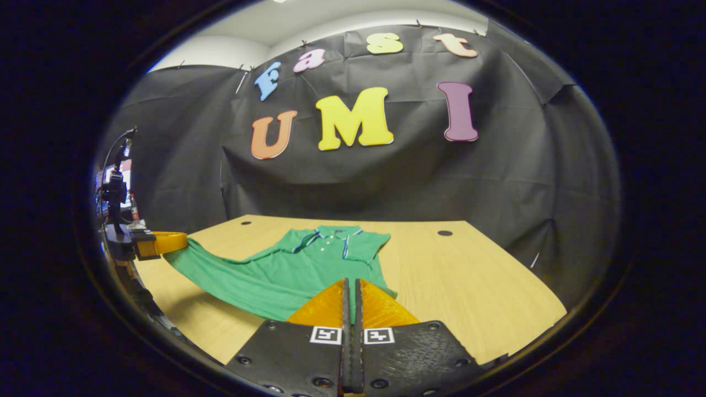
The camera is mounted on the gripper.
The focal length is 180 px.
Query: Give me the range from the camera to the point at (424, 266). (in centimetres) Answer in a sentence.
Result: The depth of the point at (424, 266) is 35.9 cm.
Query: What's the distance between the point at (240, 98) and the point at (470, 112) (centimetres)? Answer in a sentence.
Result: The distance of the point at (240, 98) from the point at (470, 112) is about 145.2 cm.
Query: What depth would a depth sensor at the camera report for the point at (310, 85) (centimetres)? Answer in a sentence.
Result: From the viewpoint of this photo, the point at (310, 85) is 73.7 cm away.
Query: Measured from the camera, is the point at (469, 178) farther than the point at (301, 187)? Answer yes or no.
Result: no
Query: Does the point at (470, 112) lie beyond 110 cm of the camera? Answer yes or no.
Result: no
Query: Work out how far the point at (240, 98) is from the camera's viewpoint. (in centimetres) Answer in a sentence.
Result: The picture puts the point at (240, 98) at a depth of 87.2 cm.
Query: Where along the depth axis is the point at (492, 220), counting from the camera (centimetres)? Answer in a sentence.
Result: From where the picture was taken, the point at (492, 220) is about 56.7 cm away.
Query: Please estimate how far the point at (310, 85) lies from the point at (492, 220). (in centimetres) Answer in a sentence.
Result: The point at (310, 85) and the point at (492, 220) are 116.6 cm apart.
